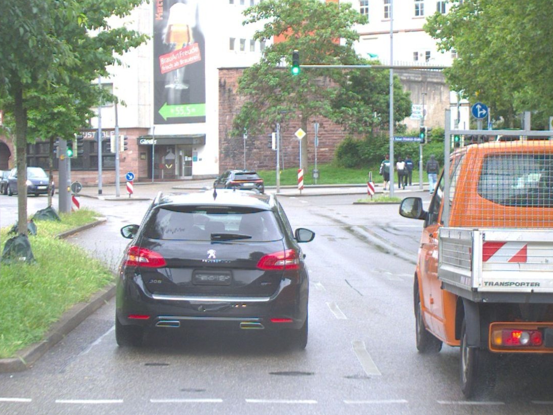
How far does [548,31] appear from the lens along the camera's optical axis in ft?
142

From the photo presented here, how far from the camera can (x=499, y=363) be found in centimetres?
1176

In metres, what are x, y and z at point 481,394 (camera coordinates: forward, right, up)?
(12.60, 1.48, -1.34)

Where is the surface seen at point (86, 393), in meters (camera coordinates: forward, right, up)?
(12.76, -1.40, -1.36)

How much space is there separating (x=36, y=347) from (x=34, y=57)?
8.77 feet

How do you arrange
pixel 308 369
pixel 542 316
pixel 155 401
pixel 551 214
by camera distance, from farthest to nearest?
pixel 308 369 > pixel 551 214 > pixel 155 401 > pixel 542 316

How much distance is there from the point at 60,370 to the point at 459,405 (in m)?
3.53

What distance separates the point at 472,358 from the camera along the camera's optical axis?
13.3 m

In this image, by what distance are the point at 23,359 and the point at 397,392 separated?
306 centimetres

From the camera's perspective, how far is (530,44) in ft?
150

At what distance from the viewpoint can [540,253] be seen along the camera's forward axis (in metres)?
11.2

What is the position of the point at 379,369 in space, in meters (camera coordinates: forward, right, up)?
(15.00, 0.88, -1.39)

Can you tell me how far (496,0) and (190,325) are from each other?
34727 millimetres

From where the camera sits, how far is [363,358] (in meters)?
15.8

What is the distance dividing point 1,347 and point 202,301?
6.14 ft

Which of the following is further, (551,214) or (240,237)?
(240,237)

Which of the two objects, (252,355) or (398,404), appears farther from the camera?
(252,355)

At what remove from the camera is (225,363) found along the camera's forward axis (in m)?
14.8

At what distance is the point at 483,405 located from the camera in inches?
487

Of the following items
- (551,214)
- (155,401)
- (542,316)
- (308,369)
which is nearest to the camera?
(542,316)

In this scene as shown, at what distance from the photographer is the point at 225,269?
48.3 ft

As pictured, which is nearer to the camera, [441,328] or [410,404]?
[410,404]

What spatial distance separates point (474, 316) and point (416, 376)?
1249mm
